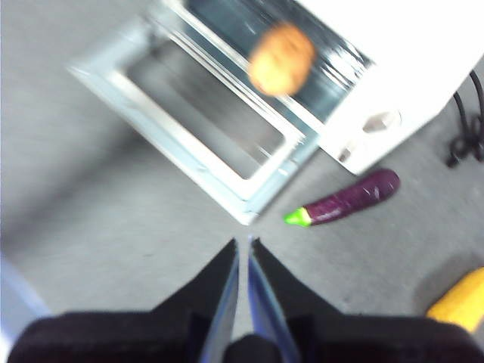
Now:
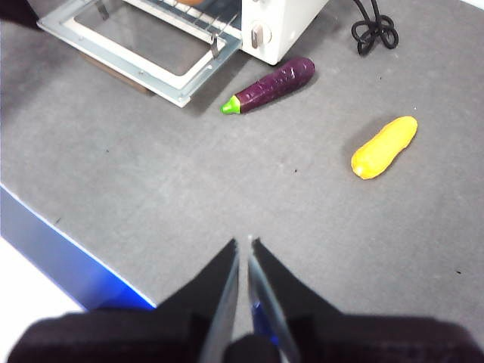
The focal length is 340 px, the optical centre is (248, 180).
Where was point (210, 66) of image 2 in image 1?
[283, 171]
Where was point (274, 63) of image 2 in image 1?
[355, 173]
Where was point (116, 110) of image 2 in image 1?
[162, 199]
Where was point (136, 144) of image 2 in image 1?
[182, 251]
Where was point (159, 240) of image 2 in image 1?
out of view
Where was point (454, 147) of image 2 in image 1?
out of view
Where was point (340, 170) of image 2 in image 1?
hidden
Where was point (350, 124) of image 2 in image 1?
[426, 259]
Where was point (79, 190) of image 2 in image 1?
[113, 307]
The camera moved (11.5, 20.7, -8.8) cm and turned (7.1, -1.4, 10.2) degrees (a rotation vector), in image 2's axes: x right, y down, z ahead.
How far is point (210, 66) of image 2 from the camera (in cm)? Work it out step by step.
In image 1: (283, 171)
Lens distortion: small
With the camera's turn undone = (283, 171) rotated by (-7.1, 1.4, -10.2) degrees = (293, 206)
Parallax in y = 206 − 66 = 140 px
Pixels from centre = 206 − 180 = 26 px
Depth = (focal length × move down − pixels from centre × move ahead) / parallax = (340 × 20.7 − 26 × (-8.8)) / 140 = (7038 − (-228.8)) / 140 = 7266.8 / 140 = 51.9 cm
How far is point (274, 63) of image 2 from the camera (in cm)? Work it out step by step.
In image 1: (355, 173)
Lens distortion: small
With the camera's turn undone = (355, 173) rotated by (-7.1, 1.4, -10.2) degrees = (365, 195)
Parallax in y = 195 − 63 = 132 px
Pixels from centre = 195 − 180 = 15 px
Depth = (focal length × move down − pixels from centre × move ahead) / parallax = (340 × 20.7 − 15 × (-8.8)) / 132 = (7038 − (-132)) / 132 = 7170 / 132 = 54.3 cm
